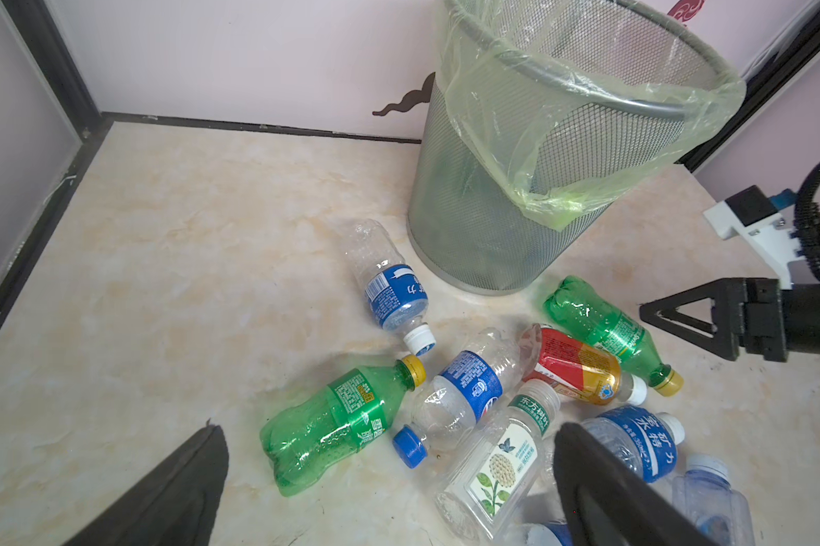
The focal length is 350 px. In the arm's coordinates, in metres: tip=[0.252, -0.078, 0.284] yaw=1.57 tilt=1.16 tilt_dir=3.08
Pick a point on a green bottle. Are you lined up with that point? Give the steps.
Green bottle: at (340, 426)
Going straight down, the gripper lands at: (339, 524)
Error right in the picture ≈ -0.005 m
Error up in the picture ≈ 0.060 m
Picture right, in the arm's axes = (cos(yaw), sin(yaw)) = (cos(1.57), sin(1.57)) = (0.001, 1.000)
Picture up, in the arm's axes = (-sin(yaw), cos(yaw)) = (-1.000, 0.001)
Move = error right × picture right + error up × picture up = -0.005 × (0.001, 1.000) + 0.060 × (-1.000, 0.001) = (-0.060, -0.005) m
New position = tip + move = (0.252, -0.078) + (-0.060, -0.005) = (0.192, -0.083) m
Distance to move = √((-0.060)² + (-0.005)²) = 0.060 m
Lined up (within 0.02 m)? 0.060 ≥ 0.02, so no
